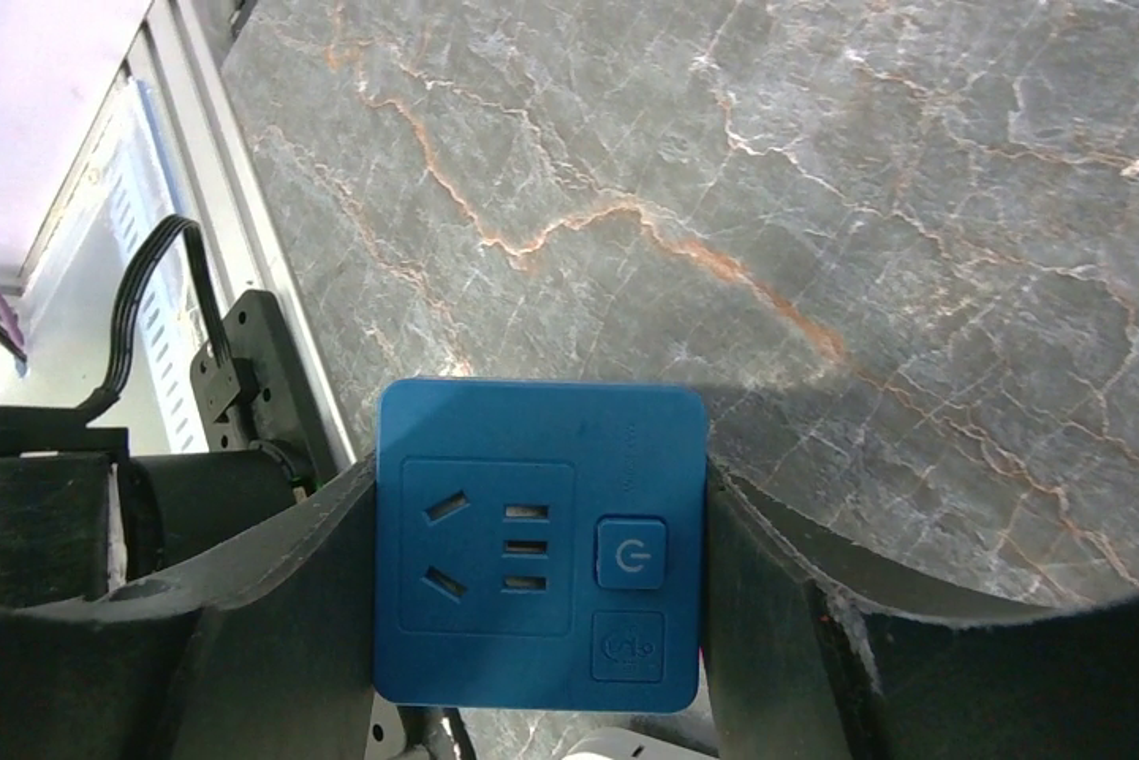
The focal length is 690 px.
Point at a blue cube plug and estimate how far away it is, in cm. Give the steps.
Location: (540, 475)
Edge pixels: (533, 709), (544, 383)
Size in the image = √((544 − 533)² + (709 − 383)²) = 326 px
Physical size ≈ 5.7 cm
Distance = focal length × physical size / size in the image = 690 × 5.7 / 326 = 12.1 cm
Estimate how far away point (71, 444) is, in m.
0.200
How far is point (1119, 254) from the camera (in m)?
0.130
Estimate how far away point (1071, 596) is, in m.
0.133
